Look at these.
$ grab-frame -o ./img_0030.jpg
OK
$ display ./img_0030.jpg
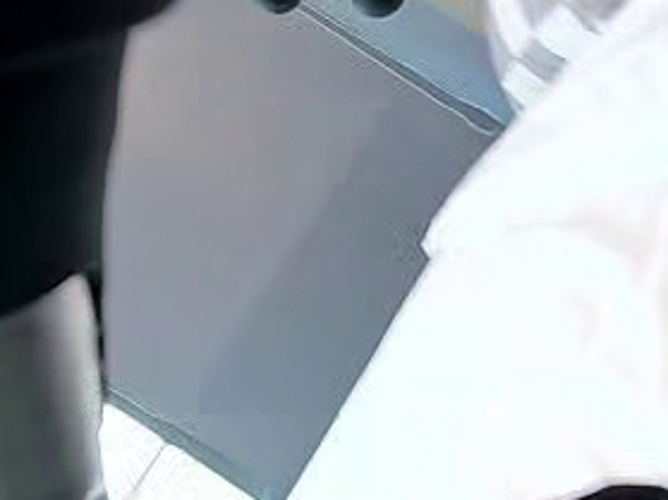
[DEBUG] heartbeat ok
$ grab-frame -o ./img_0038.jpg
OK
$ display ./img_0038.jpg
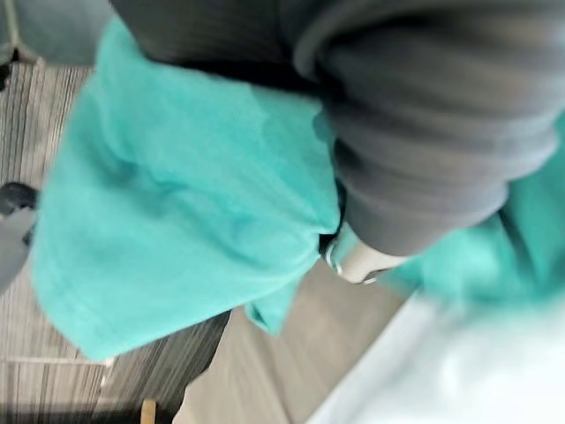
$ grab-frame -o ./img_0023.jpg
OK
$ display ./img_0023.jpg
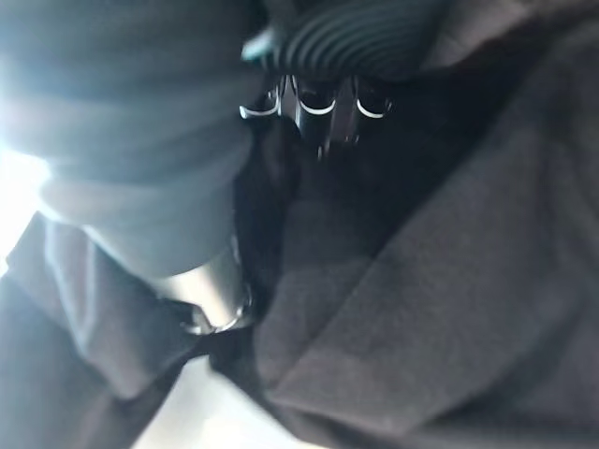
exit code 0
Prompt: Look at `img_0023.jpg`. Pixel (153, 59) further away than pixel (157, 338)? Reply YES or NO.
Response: NO

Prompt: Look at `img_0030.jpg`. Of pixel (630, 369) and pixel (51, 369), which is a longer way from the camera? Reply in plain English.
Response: I'd go with pixel (630, 369).

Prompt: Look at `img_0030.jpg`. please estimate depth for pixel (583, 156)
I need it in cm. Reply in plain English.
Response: 71.4 cm or so.

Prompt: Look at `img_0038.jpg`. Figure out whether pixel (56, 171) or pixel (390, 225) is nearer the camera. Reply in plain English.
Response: That's pixel (390, 225).

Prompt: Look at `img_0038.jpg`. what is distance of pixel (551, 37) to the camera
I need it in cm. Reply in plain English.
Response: Maybe 3.9 cm.

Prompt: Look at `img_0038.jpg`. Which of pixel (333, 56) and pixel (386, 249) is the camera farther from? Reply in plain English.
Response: Pixel (386, 249) is the more distant one.

